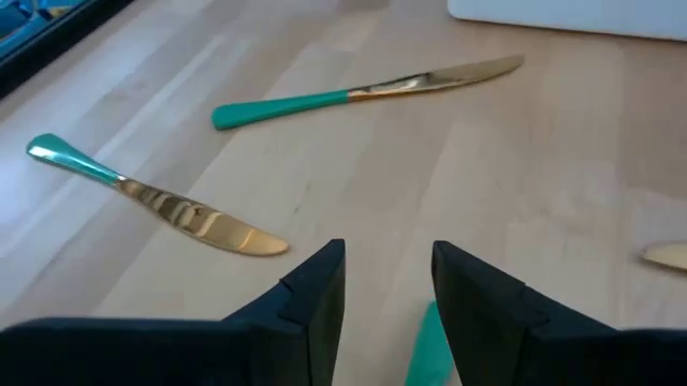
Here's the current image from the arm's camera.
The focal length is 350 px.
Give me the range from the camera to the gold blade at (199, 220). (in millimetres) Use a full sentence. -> Along the camera's viewing axis, the gold blade at (199, 220) is 209 millimetres out.
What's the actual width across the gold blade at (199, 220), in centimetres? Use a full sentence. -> The gold blade at (199, 220) has a width of 2.1 centimetres.
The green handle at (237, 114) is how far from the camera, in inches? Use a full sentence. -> The depth of the green handle at (237, 114) is 9.9 inches.
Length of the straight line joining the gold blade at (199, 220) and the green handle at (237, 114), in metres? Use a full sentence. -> The gold blade at (199, 220) and the green handle at (237, 114) are 0.086 metres apart.
